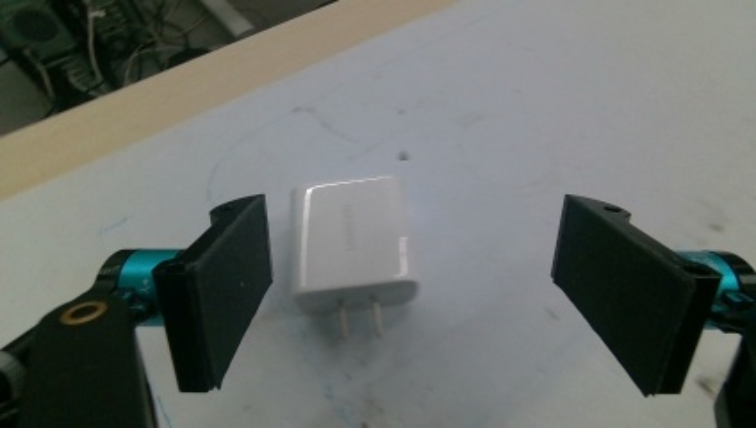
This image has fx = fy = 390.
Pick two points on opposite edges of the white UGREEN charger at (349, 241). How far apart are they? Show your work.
True size ~ 5.0 cm
Opposite edges: (343, 183), (357, 307)
Apparent size = sqrt((357 - 343)**2 + (307 - 183)**2) = 125 px
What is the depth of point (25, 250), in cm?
17.9
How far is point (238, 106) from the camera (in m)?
0.226
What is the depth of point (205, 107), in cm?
23.0
